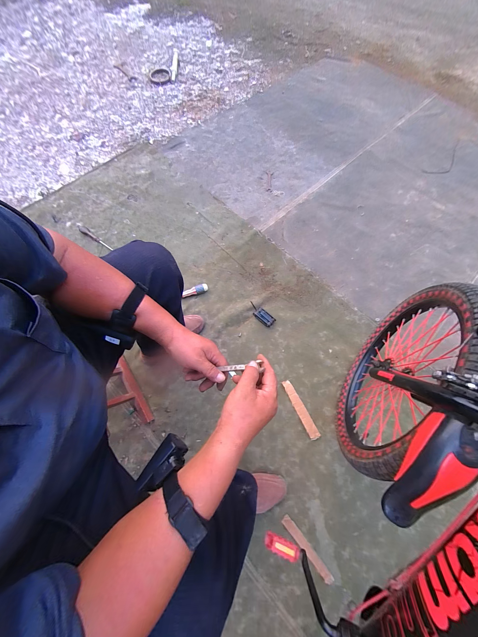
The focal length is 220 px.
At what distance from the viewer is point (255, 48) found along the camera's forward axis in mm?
1604

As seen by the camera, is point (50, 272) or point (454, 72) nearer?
point (50, 272)

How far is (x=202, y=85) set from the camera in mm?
1495

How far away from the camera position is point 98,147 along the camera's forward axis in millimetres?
1252

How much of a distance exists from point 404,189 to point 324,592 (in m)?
1.65

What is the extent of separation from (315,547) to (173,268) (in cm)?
87.3

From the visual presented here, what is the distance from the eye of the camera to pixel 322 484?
681mm

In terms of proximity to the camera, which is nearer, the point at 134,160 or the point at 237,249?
the point at 237,249

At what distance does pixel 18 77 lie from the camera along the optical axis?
4.877 feet

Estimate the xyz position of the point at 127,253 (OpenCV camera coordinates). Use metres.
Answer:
(-0.214, -0.125, 0.413)

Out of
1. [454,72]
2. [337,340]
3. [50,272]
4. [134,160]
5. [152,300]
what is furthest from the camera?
[454,72]

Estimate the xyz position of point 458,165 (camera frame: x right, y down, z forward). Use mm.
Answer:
(1185, -826, 1166)

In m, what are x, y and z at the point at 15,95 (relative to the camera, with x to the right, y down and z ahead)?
(-1.456, -1.454, 1.405)

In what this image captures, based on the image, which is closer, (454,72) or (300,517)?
(300,517)

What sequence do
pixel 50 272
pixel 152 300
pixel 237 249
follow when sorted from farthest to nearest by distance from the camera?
pixel 237 249 → pixel 152 300 → pixel 50 272

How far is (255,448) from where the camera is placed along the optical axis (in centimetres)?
69.6

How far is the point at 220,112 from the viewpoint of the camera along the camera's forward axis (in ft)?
4.53

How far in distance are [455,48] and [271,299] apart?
228.8cm

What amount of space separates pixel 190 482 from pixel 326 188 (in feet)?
4.31

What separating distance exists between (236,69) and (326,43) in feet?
2.22

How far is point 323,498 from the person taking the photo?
66.6 centimetres

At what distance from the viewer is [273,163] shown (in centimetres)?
117.8

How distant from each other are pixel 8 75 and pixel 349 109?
7.545ft
